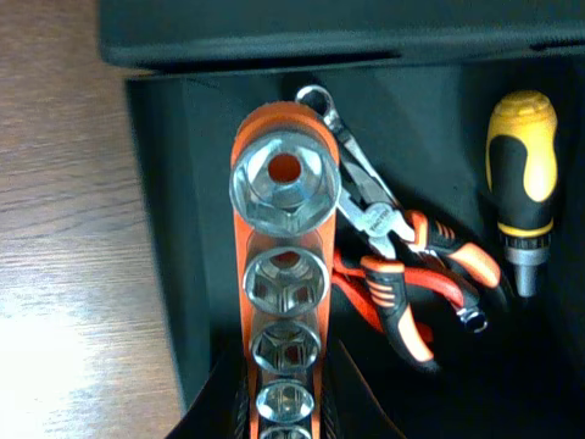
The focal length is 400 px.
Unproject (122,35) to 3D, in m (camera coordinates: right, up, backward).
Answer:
(-0.045, 0.048, -0.103)

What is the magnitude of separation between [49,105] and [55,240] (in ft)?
0.228

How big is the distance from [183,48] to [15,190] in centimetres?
14.7

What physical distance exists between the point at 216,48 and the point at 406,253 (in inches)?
5.48

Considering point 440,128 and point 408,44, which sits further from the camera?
point 440,128

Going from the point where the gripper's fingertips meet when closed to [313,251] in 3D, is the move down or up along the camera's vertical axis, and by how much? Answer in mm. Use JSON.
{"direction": "up", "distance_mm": 28}

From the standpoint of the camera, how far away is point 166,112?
0.157 metres

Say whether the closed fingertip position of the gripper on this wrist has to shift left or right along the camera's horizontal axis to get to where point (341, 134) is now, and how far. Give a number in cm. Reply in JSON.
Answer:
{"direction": "right", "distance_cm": 2.4}

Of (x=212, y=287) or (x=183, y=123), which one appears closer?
(x=183, y=123)

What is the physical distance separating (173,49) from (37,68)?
115 mm

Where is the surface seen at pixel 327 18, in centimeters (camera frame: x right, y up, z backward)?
(0.9, 5.4, -10.6)

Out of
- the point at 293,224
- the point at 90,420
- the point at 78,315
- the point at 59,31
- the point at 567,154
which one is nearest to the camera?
the point at 293,224

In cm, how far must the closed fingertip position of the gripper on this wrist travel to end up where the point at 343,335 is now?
14.7

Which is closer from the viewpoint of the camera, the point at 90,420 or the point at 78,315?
the point at 78,315

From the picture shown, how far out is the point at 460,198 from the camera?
20.9 centimetres

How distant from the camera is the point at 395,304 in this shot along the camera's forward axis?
18.8cm

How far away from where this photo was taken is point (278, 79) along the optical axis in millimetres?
183

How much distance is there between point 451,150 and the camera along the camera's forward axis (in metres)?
0.200

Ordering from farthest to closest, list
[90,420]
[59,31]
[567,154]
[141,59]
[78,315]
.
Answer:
[90,420] > [78,315] > [567,154] > [59,31] > [141,59]

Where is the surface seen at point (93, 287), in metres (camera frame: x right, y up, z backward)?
(-0.110, -0.037, -0.217)

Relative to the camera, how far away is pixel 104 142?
0.626ft

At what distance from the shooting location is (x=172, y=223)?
0.160m

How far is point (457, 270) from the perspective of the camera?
0.216 m

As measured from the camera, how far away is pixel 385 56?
125mm

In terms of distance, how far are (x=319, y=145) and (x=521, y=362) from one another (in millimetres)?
237

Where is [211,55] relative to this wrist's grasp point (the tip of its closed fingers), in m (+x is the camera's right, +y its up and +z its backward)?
(-0.020, 0.078, -0.011)

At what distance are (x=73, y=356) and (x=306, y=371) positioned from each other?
0.685ft
